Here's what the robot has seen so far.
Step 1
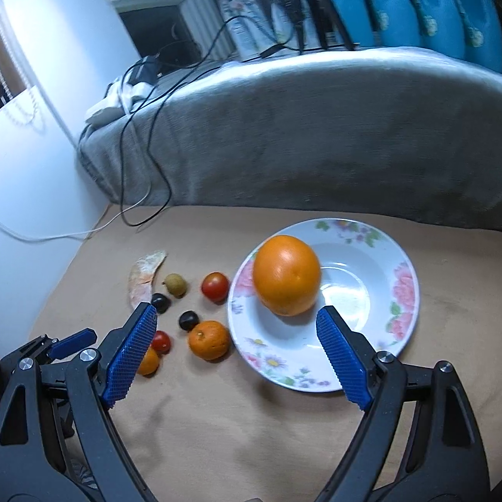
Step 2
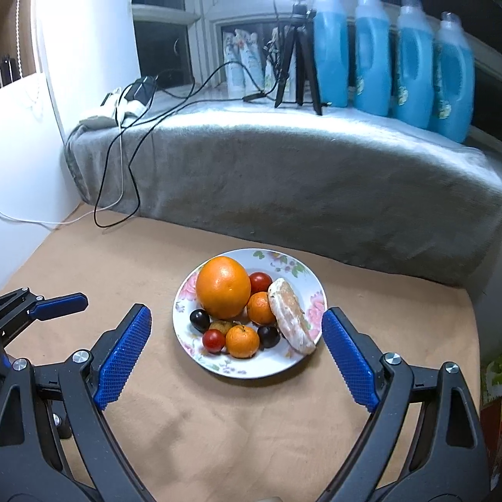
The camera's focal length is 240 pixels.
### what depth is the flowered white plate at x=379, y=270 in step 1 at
roughly 0.198 m

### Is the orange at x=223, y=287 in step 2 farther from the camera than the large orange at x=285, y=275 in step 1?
yes

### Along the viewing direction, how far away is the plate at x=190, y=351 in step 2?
roughly 0.224 m

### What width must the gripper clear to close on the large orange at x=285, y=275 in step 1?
roughly 0.062 m

